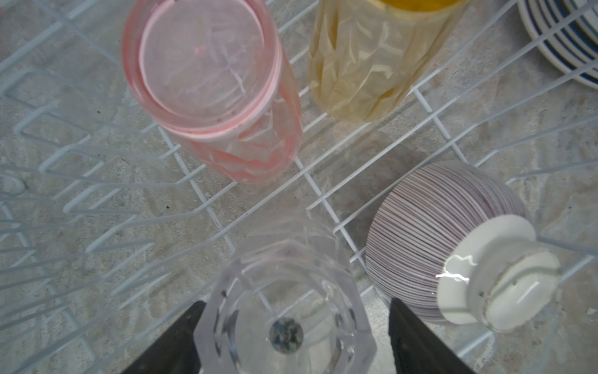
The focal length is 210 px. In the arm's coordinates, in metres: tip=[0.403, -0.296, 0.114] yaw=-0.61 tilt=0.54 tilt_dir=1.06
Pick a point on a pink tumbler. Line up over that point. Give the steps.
Pink tumbler: pixel (206, 65)
Going straight down, the gripper lands at: (292, 313)
Gap right in the picture ≈ -0.034 m
Gap up in the picture ≈ 0.099 m
Picture right, in the arm's axes = (cos(yaw), sin(yaw)) = (cos(-0.61), sin(-0.61)) = (0.820, -0.573)
Picture up, in the arm's axes = (-sin(yaw), cos(yaw)) = (0.573, 0.820)
Move = gap right · picture right + gap up · picture up = -0.034 · (0.820, -0.573) + 0.099 · (0.573, 0.820) = (0.029, 0.101) m
Target = tip + move = (0.403, -0.296) + (0.029, 0.101) = (0.432, -0.195) m
Distance to move = √(0.029² + 0.101²) = 0.105 m
Already lined up (within 0.02 m)? 0.105 ≥ 0.02, so no
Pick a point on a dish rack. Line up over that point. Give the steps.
Dish rack: pixel (123, 225)
Going straight down, the gripper lands at: (292, 313)
Gap right in the picture ≈ -0.165 m
Gap up in the picture ≈ 0.030 m
Picture right, in the arm's axes = (cos(yaw), sin(yaw)) = (cos(-0.61), sin(-0.61)) = (0.820, -0.573)
Picture up, in the arm's axes = (-sin(yaw), cos(yaw)) = (0.573, 0.820)
Move = gap right · picture right + gap up · picture up = -0.165 · (0.820, -0.573) + 0.030 · (0.573, 0.820) = (-0.118, 0.119) m
Target = tip + move = (0.403, -0.296) + (-0.118, 0.119) = (0.285, -0.177) m
Distance to move = √((-0.118)² + 0.119²) = 0.168 m
Already lined up (within 0.02 m)? 0.168 ≥ 0.02, so no
